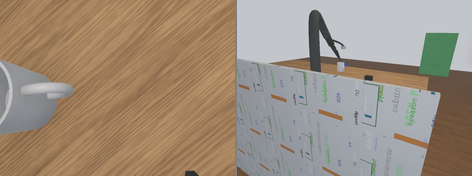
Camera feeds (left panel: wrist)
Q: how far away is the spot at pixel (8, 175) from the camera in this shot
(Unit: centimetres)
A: about 23.8 centimetres
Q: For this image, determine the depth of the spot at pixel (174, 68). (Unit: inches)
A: about 8.9 inches
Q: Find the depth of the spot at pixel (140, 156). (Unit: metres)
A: about 0.219 metres
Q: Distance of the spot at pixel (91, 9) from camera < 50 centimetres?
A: yep
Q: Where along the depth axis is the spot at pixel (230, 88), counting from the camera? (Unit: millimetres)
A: about 214 millimetres
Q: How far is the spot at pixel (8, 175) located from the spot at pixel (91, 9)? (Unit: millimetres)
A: about 231 millimetres
